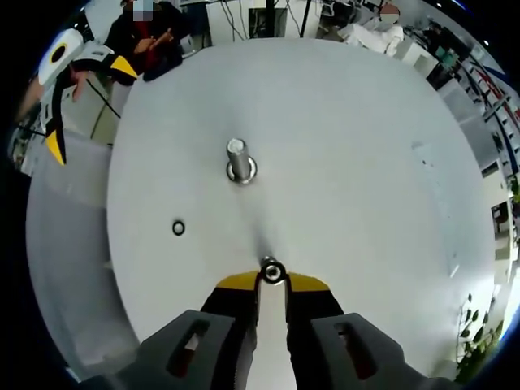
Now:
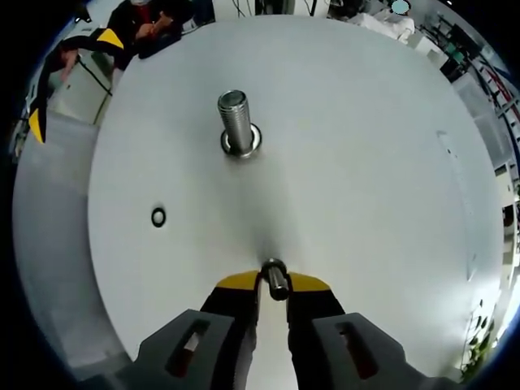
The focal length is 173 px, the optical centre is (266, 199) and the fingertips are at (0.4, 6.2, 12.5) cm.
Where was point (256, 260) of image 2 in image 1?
[256, 262]
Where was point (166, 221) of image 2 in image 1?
[185, 231]
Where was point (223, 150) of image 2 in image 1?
[228, 177]
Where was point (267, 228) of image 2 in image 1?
[265, 236]
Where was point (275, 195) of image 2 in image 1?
[269, 211]
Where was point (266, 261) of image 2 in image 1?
[265, 262]
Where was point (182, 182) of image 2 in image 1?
[196, 201]
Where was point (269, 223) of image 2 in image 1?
[266, 232]
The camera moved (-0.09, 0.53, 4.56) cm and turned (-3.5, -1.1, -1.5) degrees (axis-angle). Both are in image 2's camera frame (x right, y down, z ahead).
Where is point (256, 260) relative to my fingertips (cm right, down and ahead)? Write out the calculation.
In image 1: (256, 262)
Lens distortion: small
Without the rotation = (256, 262) rotated by (3.5, 1.1, 1.5) degrees = (258, 250)
Disparity in y = 250 - 260 = -10 px
Pixels from centre = 250 - 199 = 51 px
Depth = (focal length * move down - pixels from centre * move ahead) / disparity = (173 * 0.53 - 51 * 4.56) / (-10) = (91.69 - 232.56) / (-10) = -140.87 / (-10) = 14.1 cm
Right of the camera: about -0.8 cm
Down from the camera: about 5.2 cm
Offset = (right, down, depth) - fingertips = (-0.8, 5.2, 14.1) - (0.4, 6.2, 12.5) = (-1.2, -1.0, 1.6) cm
Between the fingers? no
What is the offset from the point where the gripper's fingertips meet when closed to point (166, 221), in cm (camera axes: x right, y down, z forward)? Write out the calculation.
In image 1: (185, 231)
Lens distortion: too large to triangulate
Depth: about 13.9 cm
Right of the camera: about -9.2 cm
Down from the camera: about 2.0 cm
Offset = (right, down, depth) - fingertips = (-9.2, 2.0, 13.9) - (0.4, 6.2, 12.5) = (-9.6, -4.2, 1.4) cm
Between the fingers? no
